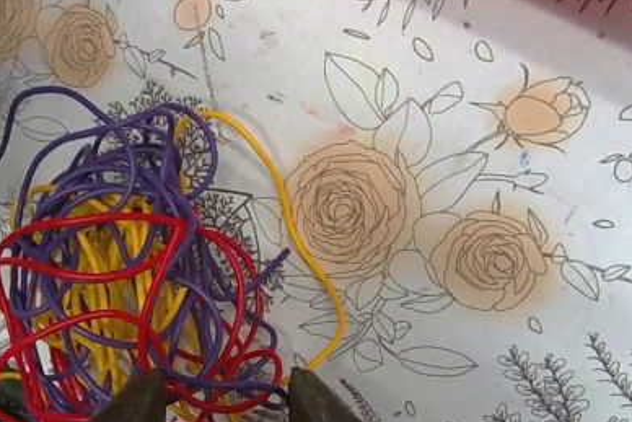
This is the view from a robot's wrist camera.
Say how far the tool tip is from the floral cloth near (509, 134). (in centimetres) Round it.
Answer: The floral cloth is 10 centimeters away.
